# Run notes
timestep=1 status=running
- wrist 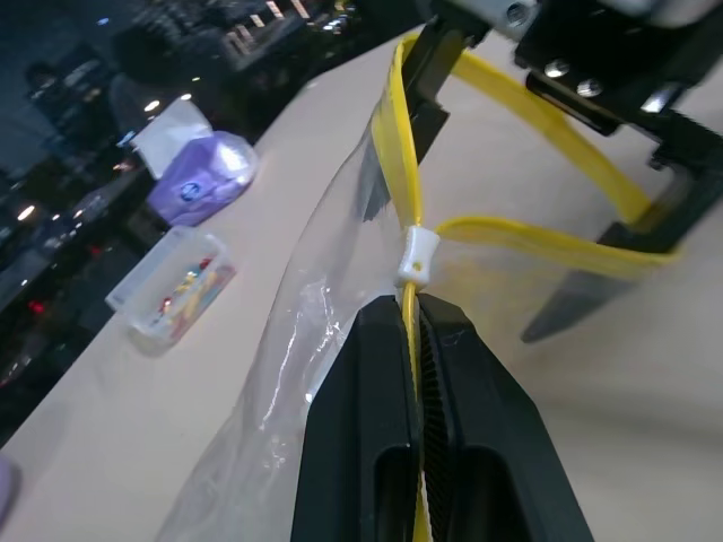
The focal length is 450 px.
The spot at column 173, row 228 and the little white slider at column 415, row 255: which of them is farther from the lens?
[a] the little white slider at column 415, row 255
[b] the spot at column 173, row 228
b
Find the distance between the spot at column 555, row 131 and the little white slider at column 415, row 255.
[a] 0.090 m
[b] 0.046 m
a
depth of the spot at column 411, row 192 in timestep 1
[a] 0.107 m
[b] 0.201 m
a
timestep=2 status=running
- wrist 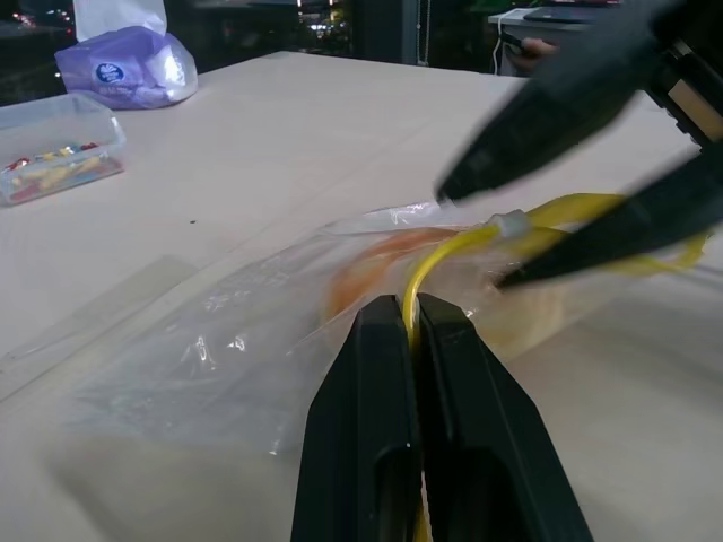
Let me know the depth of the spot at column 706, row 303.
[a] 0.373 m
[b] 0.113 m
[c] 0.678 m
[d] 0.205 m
d
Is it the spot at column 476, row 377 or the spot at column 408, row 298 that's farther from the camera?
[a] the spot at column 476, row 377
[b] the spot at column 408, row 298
b
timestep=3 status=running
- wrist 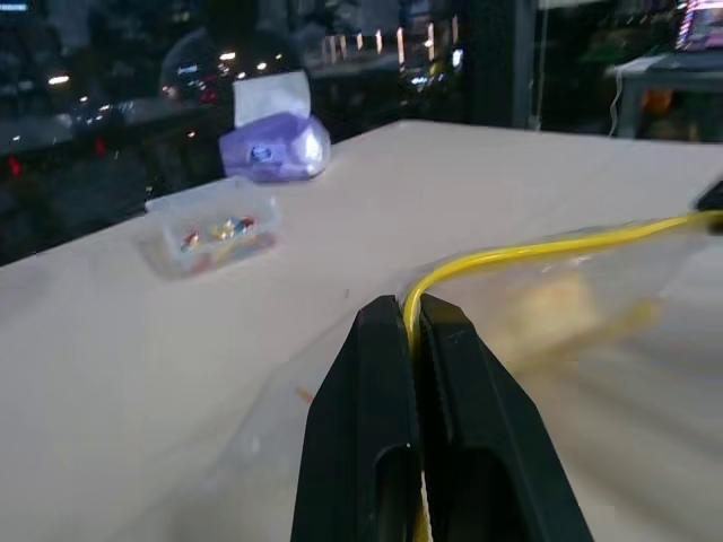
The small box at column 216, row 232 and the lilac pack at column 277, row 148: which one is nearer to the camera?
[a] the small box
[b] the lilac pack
a
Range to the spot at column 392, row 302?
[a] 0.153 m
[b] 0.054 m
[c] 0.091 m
c
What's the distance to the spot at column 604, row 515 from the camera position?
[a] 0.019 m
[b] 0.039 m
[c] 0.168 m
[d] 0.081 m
c
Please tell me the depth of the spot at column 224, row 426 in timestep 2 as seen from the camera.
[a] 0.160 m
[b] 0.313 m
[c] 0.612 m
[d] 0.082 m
a
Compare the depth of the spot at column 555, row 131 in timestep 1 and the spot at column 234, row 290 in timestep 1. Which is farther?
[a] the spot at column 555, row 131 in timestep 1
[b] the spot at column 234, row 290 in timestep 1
b
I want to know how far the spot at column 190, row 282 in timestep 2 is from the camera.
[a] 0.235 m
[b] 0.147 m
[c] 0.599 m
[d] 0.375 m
a
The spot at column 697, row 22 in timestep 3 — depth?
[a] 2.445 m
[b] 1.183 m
b
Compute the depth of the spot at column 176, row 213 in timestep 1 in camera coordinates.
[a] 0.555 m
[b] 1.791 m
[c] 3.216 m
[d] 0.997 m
a
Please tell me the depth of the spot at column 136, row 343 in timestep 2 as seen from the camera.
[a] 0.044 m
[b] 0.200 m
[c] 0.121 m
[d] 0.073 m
b
